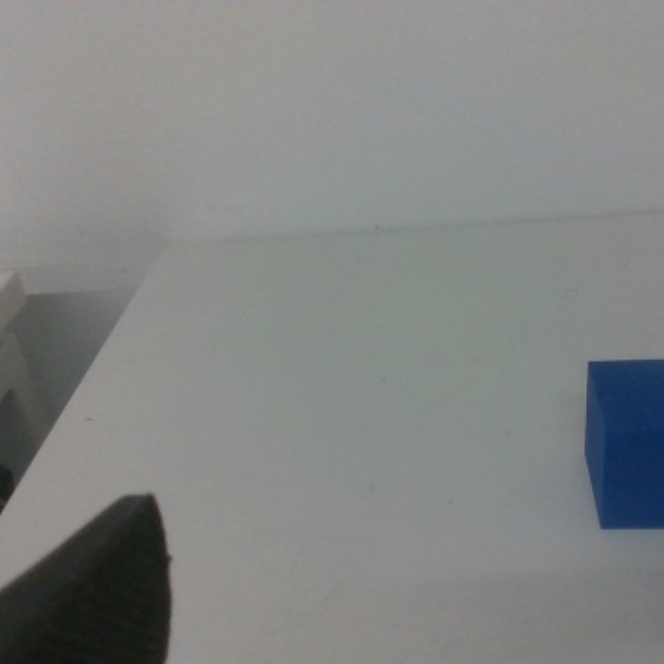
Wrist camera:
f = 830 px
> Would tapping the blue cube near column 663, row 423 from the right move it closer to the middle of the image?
Yes.
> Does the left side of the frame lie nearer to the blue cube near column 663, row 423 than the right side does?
No.
